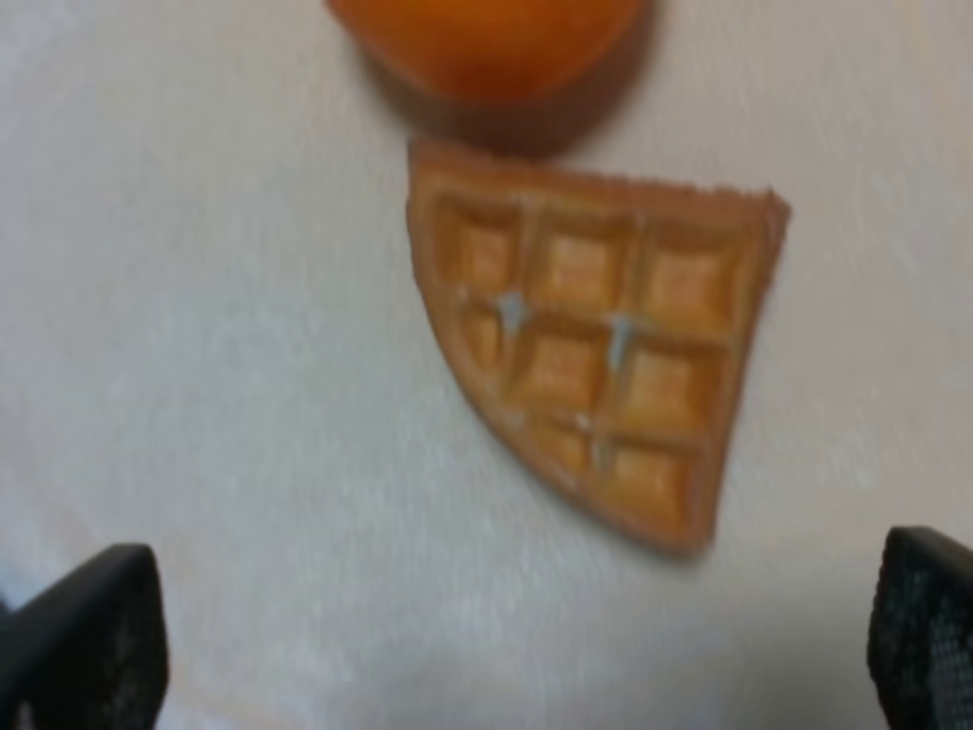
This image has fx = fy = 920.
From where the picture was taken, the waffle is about 20 centimetres away.
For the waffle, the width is 7 centimetres.
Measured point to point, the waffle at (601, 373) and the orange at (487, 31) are 7 centimetres apart.
